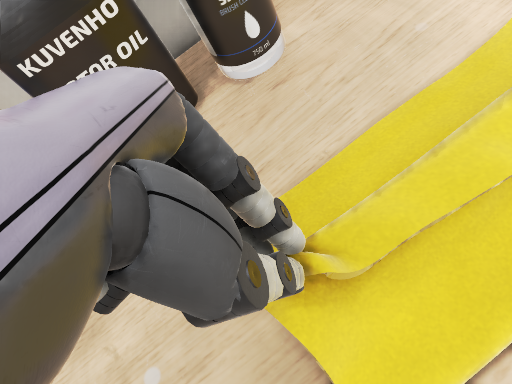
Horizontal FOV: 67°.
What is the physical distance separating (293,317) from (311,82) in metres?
0.238

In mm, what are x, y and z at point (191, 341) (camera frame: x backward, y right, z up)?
(-273, -45, -105)

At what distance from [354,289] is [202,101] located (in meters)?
0.271

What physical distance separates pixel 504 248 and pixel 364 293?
0.083 metres

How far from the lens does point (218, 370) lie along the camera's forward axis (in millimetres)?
256

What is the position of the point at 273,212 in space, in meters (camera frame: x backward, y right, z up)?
(-0.157, 0.007, -0.008)

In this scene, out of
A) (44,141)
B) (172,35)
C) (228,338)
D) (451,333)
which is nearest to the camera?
(44,141)

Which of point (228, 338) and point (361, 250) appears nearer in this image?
point (361, 250)

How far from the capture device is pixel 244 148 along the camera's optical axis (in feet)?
1.145

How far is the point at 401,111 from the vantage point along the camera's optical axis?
11.85 inches

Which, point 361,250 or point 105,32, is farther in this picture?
point 105,32

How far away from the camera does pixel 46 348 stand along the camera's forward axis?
0.056 meters

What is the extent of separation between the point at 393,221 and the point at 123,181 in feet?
0.438

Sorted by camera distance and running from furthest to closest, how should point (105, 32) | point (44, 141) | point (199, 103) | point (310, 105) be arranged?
point (199, 103), point (310, 105), point (105, 32), point (44, 141)

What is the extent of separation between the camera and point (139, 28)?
322 millimetres

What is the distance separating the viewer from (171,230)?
0.079 m

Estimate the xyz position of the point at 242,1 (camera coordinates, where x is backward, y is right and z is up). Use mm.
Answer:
(-327, -11, 160)

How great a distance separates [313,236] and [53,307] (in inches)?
5.55

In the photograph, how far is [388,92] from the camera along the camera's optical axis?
32.2 cm

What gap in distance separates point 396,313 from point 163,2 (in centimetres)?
39.8

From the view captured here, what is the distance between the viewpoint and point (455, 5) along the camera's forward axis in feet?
1.127

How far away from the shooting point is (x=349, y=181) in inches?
11.33
